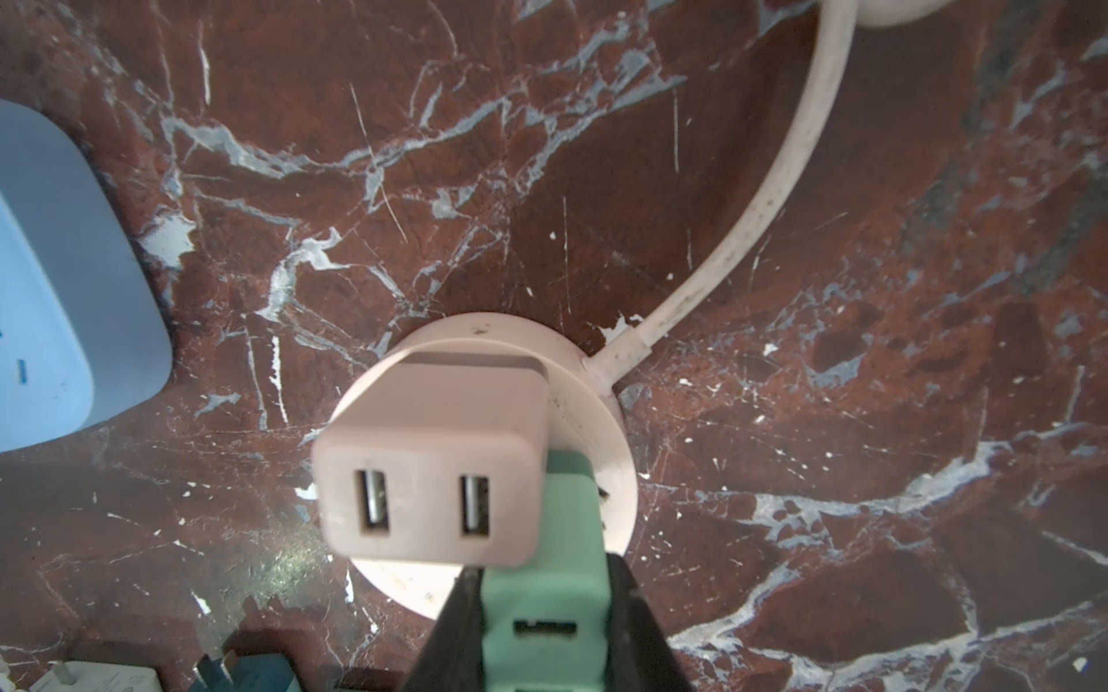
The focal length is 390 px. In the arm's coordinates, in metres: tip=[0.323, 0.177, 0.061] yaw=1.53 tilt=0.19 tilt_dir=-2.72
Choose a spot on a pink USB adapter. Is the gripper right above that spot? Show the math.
Pink USB adapter: at (435, 477)
Going straight down, the gripper lands at: (535, 571)
Gap right in the image ≈ -0.016 m
Gap up in the image ≈ 0.037 m
Image right, in the arm's axes = (cos(yaw), sin(yaw)) = (cos(1.53), sin(1.53)) = (0.041, 0.999)
Image up, in the arm's axes = (-sin(yaw), cos(yaw)) = (-0.999, 0.041)
Move = gap right * image right + gap up * image up = -0.016 * (0.041, 0.999) + 0.037 * (-0.999, 0.041) = (-0.038, -0.014) m
Target = tip + move = (0.323, 0.177) + (-0.038, -0.014) = (0.285, 0.163) m
Length of the move = sqrt((-0.038)^2 + (-0.014)^2) = 0.040 m
Lined up (within 0.02 m)? 0.040 >= 0.02, so no
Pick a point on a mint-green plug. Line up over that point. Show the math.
Mint-green plug: at (546, 604)
Going straight down, the gripper lands at: (535, 571)
Gap right in the image ≈ 0.004 m
Gap up in the image ≈ 0.010 m, ignoring height (the point only appears below the landing spot because of the viewpoint)
Image right, in the arm's axes = (cos(yaw), sin(yaw)) = (cos(1.53), sin(1.53)) = (0.041, 0.999)
Image up, in the arm's axes = (-sin(yaw), cos(yaw)) = (-0.999, 0.041)
Move = gap right * image right + gap up * image up = 0.004 * (0.041, 0.999) + 0.010 * (-0.999, 0.041) = (-0.010, 0.004) m
Target = tip + move = (0.323, 0.177) + (-0.010, 0.004) = (0.313, 0.181) m
Length of the move = sqrt((-0.010)^2 + 0.004^2) = 0.011 m
Lined up to begin with (within 0.02 m)? 0.011 < 0.02, so yes
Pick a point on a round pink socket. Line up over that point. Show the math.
Round pink socket: at (593, 390)
Going straight down, the gripper lands at: (535, 571)
Gap right in the image ≈ 0.015 m
Gap up in the image ≈ 0.033 m
Image right, in the arm's axes = (cos(yaw), sin(yaw)) = (cos(1.53), sin(1.53)) = (0.041, 0.999)
Image up, in the arm's axes = (-sin(yaw), cos(yaw)) = (-0.999, 0.041)
Move = gap right * image right + gap up * image up = 0.015 * (0.041, 0.999) + 0.033 * (-0.999, 0.041) = (-0.032, 0.016) m
Target = tip + move = (0.323, 0.177) + (-0.032, 0.016) = (0.291, 0.193) m
Length of the move = sqrt((-0.032)^2 + 0.016^2) = 0.036 m
Lined up to begin with (within 0.02 m)? 0.036 >= 0.02, so no
